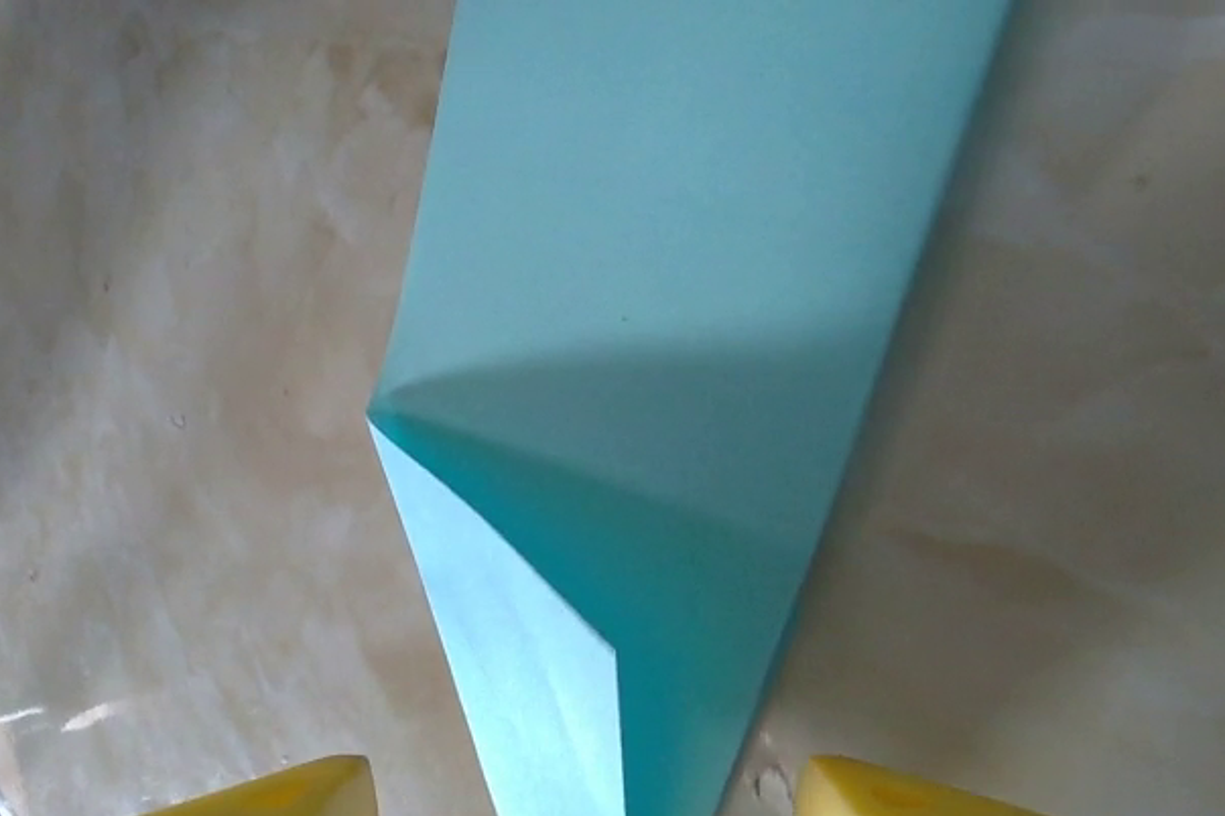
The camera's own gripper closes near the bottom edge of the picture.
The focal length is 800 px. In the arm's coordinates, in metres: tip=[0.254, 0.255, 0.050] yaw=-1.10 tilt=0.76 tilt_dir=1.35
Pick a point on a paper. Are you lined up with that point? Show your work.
Paper: pixel (683, 197)
Where the gripper would land if it went straight down: (727, 724)
Error right in the image ≈ -0.007 m
Error up in the image ≈ 0.083 m
Image right, in the arm's axes = (cos(yaw), sin(yaw)) = (cos(-1.10), sin(-1.10)) = (0.454, -0.891)
Image up, in the arm's axes = (-sin(yaw), cos(yaw)) = (0.891, 0.454)
Move = error right × image right + error up × image up = -0.007 × (0.454, -0.891) + 0.083 × (0.891, 0.454) = (0.071, 0.044) m
Target = tip + move = (0.254, 0.255) + (0.071, 0.044) = (0.325, 0.299) m
Length of the move = √(0.071² + 0.044²) = 0.084 m
Lined up (within 0.02 m)? 0.084 ≥ 0.02, so no
